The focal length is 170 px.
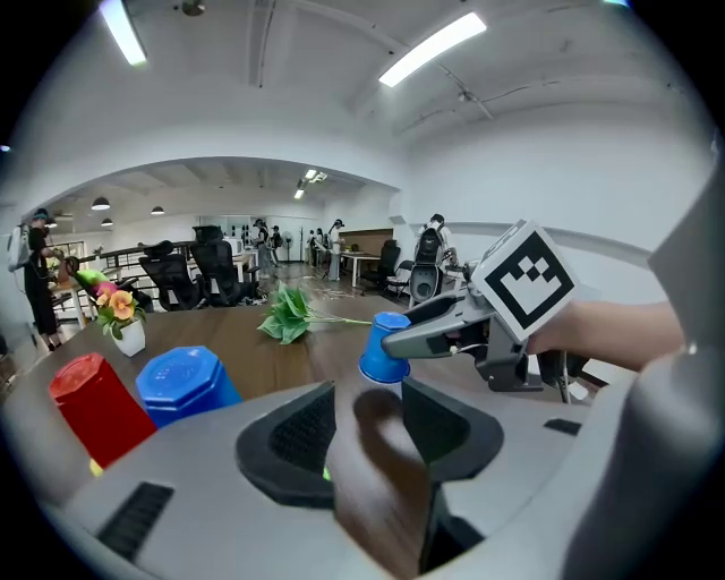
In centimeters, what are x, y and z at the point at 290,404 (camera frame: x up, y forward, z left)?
(-5.6, 7.4, 3.8)

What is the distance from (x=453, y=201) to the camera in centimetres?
214.0

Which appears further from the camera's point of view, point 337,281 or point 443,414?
point 337,281

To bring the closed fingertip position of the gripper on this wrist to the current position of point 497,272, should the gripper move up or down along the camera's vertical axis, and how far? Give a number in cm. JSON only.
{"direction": "up", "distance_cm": 6.9}

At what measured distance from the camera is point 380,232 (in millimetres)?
3860

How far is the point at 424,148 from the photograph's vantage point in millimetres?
2344

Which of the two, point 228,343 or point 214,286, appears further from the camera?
point 214,286

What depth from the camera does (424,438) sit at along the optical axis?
8.2cm

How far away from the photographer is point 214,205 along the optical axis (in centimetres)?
362.7

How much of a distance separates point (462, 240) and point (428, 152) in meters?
1.67

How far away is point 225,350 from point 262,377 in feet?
0.42

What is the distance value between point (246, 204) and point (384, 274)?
4.52 metres

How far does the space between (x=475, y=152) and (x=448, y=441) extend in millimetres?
2981

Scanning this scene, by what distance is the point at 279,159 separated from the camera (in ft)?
6.09

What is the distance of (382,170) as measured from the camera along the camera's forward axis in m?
2.56

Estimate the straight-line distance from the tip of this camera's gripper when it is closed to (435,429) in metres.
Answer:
0.05

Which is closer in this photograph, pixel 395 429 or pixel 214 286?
pixel 395 429

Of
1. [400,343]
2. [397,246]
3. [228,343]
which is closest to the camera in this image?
[400,343]

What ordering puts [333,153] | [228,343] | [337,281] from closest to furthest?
[228,343] < [333,153] < [337,281]

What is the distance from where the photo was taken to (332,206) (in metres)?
4.98

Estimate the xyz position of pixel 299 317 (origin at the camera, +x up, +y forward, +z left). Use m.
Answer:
(-0.055, 0.386, 0.154)

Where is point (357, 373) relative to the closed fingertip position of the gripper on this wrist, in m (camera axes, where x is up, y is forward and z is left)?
(-0.087, 0.178, 0.022)

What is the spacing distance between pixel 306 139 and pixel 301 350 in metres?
2.95

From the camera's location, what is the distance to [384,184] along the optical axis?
2.66 metres

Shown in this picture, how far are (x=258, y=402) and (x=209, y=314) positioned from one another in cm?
55.4

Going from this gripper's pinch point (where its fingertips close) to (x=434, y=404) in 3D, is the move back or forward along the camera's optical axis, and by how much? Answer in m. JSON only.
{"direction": "back", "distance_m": 0.033}

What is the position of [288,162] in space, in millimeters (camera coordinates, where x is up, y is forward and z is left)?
(1900, 1971, 1103)
